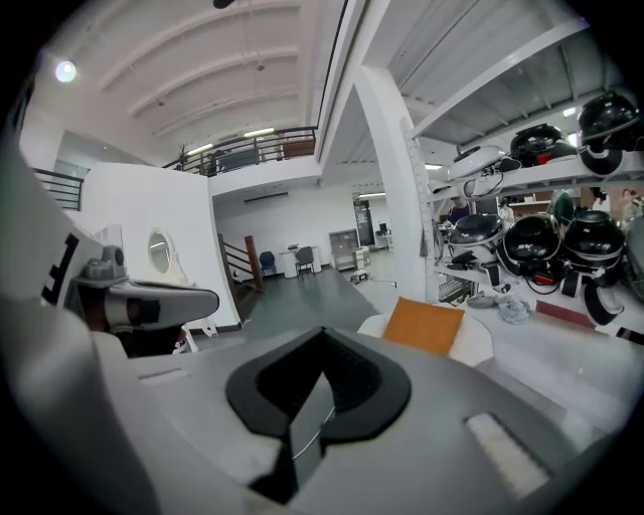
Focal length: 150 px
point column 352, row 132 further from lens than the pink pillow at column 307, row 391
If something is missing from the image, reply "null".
null

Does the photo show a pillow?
Yes

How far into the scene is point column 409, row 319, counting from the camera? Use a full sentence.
The distance between the lens and point column 409, row 319 is 0.74 metres.

